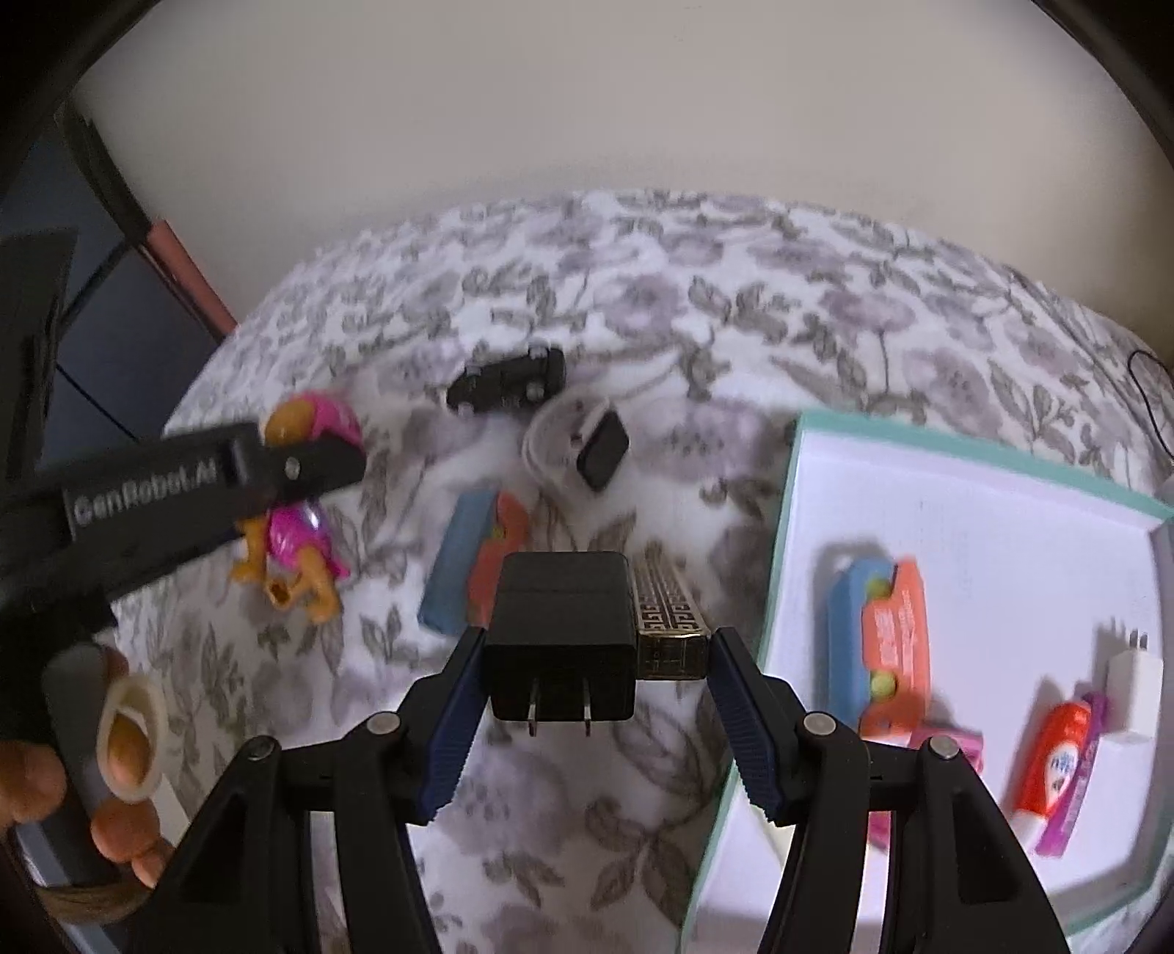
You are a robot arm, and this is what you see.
**In top-left-origin pixel coordinates, is the y of the black plug adapter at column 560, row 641 minus the y of the black toy car negative or positive?**
Positive.

**If someone viewed this photo upside down, would the black toy car look higher than the black plug adapter to them?**
No.

**If the gripper traveled in a straight line from the camera to each object, which trip would be longer, the black toy car or the black plug adapter?**
The black toy car.

**Moving straight at a fixed speed, which of the black toy car or the black plug adapter would take the camera more seconds to touch?**
The black toy car.

